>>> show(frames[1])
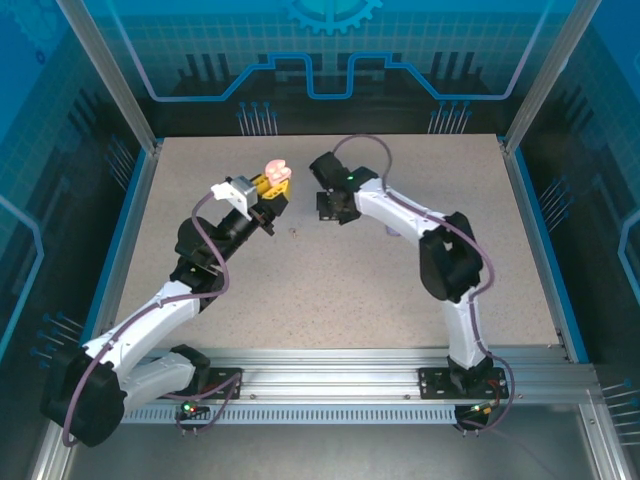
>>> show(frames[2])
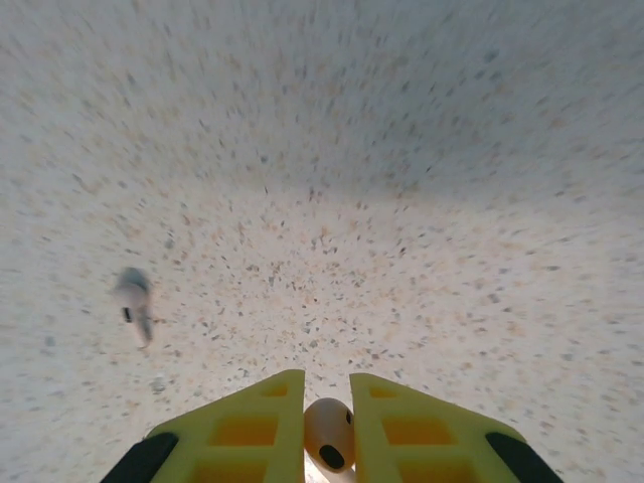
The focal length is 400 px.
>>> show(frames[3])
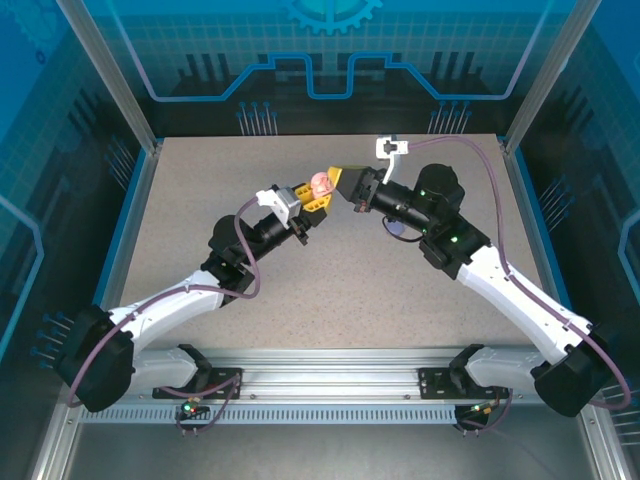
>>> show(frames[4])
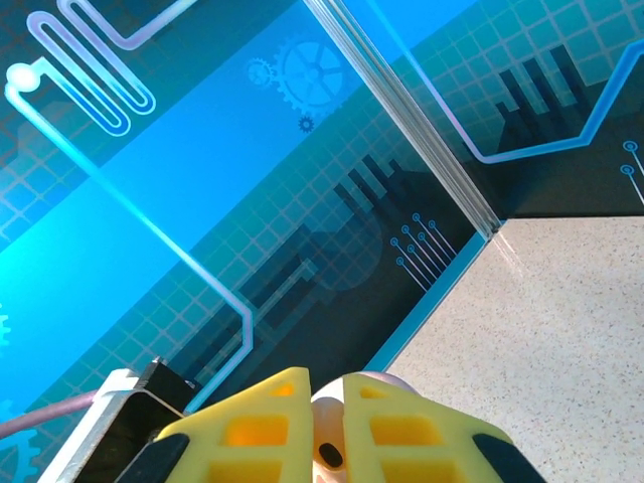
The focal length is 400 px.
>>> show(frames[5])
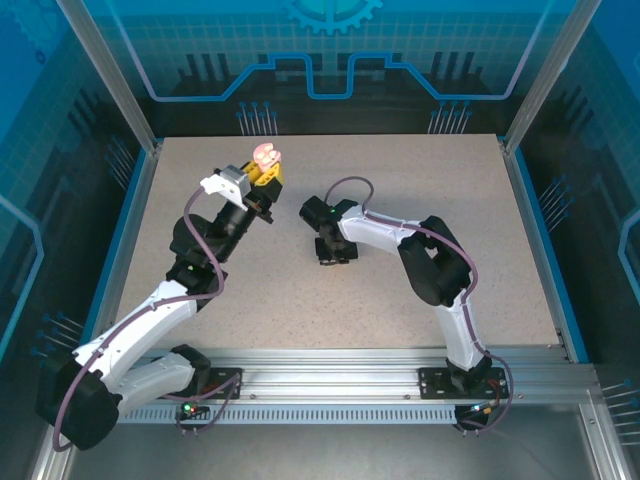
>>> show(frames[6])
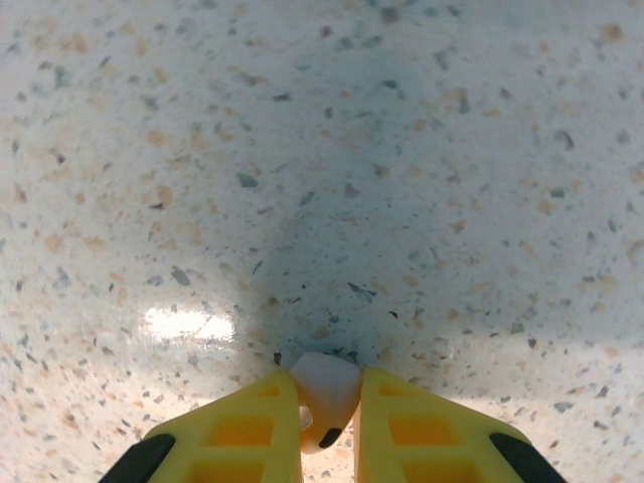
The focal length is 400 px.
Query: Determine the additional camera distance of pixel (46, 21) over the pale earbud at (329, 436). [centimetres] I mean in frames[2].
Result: 11.7 cm
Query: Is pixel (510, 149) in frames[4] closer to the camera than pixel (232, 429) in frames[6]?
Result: no
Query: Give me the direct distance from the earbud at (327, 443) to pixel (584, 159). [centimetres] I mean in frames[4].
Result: 68.6 cm
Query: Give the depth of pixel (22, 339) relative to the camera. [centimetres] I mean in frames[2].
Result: 20.7 cm
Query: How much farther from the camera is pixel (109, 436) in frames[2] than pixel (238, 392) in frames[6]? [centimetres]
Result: 12.3 cm
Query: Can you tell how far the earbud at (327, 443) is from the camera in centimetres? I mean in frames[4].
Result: 8.2 cm
